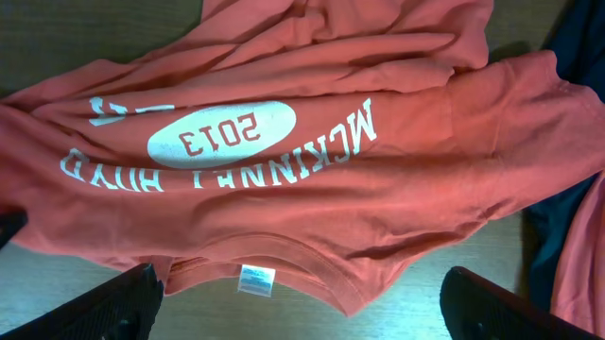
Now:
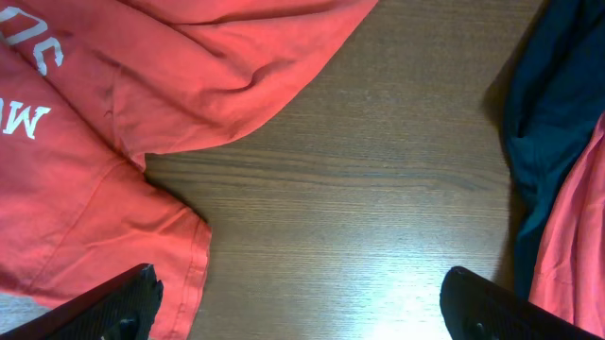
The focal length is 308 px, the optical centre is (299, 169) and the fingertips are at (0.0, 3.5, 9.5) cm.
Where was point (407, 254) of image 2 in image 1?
[420, 283]
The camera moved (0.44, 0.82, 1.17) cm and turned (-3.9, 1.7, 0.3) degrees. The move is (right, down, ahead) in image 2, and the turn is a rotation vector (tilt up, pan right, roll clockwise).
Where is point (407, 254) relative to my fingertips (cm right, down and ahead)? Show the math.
Same point in image 1: (420, 283)
Lens distortion: small
With the camera's turn undone = (420, 283) rotated by (3.9, -1.7, -0.3) degrees = (408, 258)
Shift in y = 258 - 254 = 4 px, too small to triangulate
Depth by eye ≈ 32.3 cm
Right of the camera = (x - centre x) × depth / focal length = (407 - 299) × 32.3 / 308 = 11.3 cm
Down from the camera = (y - centre y) × depth / focal length = (254 - 169) × 32.3 / 308 = 8.9 cm
Offset = (right, down, depth) - fingertips = (11.3, 8.9, 32.3) - (0.0, 3.5, 9.5) = (11.3, 5.4, 22.8) cm
Between the fingers? no
